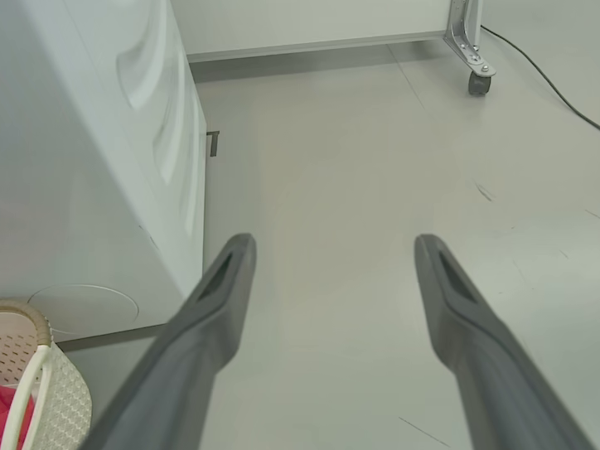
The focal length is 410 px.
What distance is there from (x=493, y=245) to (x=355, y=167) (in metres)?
0.273

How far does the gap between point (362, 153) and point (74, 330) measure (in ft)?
1.769

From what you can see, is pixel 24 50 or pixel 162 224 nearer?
pixel 24 50

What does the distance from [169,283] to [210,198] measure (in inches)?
11.26

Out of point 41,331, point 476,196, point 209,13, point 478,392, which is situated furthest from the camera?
point 209,13

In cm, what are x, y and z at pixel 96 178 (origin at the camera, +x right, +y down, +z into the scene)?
(-16.3, -3.7, 33.2)

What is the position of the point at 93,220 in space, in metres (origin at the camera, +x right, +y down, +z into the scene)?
(-0.181, -0.004, 0.363)

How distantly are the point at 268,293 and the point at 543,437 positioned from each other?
51.5cm

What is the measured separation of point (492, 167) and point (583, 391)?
0.397m

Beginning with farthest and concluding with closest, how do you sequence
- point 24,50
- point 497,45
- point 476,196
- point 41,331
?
point 497,45 → point 476,196 → point 41,331 → point 24,50

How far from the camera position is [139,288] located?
442 millimetres

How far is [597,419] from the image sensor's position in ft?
1.321

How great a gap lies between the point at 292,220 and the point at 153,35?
32.0cm

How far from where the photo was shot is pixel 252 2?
0.843 meters

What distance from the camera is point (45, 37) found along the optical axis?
0.256 metres

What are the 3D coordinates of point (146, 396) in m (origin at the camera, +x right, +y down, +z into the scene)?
(-0.024, 0.027, 0.064)

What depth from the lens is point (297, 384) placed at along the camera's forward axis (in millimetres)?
468

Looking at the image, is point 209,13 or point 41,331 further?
point 209,13

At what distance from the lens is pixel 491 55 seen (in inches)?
38.53

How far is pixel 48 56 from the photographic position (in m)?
0.262

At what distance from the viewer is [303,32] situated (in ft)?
2.941

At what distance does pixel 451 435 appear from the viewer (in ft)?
1.351

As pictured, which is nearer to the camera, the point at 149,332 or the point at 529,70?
the point at 149,332
